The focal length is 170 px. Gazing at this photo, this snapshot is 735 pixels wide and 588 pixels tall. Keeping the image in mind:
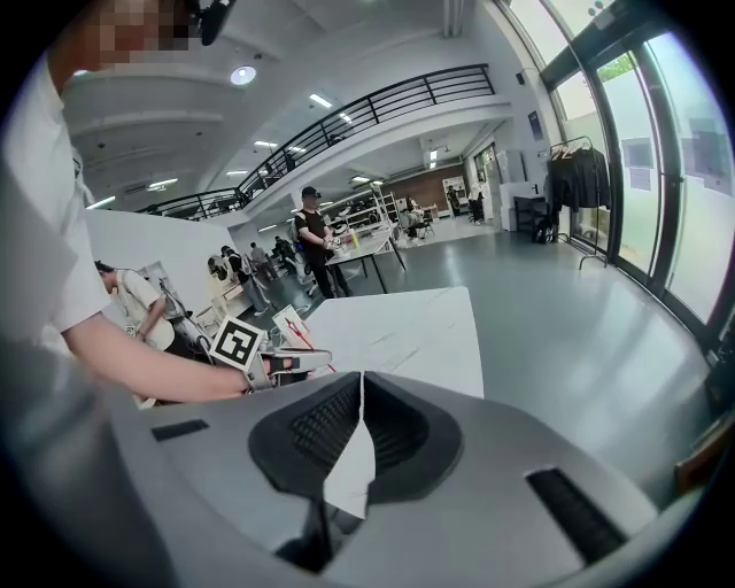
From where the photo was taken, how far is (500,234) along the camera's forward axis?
3.09 m

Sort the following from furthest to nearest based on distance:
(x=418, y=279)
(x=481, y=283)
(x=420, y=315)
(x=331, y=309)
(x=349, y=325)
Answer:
(x=418, y=279) → (x=481, y=283) → (x=331, y=309) → (x=349, y=325) → (x=420, y=315)

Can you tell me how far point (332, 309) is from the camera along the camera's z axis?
822mm

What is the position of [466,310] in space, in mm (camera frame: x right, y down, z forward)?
(324, 65, 514)

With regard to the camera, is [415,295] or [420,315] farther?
[415,295]

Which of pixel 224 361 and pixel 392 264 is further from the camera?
pixel 392 264

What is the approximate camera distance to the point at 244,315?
142.32 inches

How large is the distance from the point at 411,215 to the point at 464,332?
205.60 inches

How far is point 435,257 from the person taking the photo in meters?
3.14

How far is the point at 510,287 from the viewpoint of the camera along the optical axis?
1.68 m

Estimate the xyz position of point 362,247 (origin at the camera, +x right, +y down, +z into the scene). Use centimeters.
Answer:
(-5.0, -50.7, 199.9)

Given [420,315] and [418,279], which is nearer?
[420,315]

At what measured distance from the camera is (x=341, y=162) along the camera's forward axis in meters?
3.37

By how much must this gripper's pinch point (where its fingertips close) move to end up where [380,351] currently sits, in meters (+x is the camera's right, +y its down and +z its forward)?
(0.048, 0.126, 0.381)

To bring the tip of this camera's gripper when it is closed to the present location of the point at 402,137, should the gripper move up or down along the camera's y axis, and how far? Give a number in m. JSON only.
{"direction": "up", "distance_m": 3.106}

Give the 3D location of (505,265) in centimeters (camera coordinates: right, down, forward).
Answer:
(197.8, -35.3, 207.0)

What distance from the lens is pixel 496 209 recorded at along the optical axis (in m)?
3.31

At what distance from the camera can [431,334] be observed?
48.3 cm

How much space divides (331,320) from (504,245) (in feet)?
11.16

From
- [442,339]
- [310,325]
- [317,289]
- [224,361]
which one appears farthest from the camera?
[317,289]

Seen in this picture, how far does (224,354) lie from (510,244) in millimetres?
3800

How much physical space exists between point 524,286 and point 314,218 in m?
2.67

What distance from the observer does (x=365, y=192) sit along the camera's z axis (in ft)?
11.96

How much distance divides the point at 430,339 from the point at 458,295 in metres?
0.23

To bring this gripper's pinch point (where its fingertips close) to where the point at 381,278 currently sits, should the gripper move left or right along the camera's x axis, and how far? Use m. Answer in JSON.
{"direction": "right", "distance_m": 0.165}

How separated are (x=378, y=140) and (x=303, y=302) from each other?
358.2 centimetres

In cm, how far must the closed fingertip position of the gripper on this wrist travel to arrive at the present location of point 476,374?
35.7
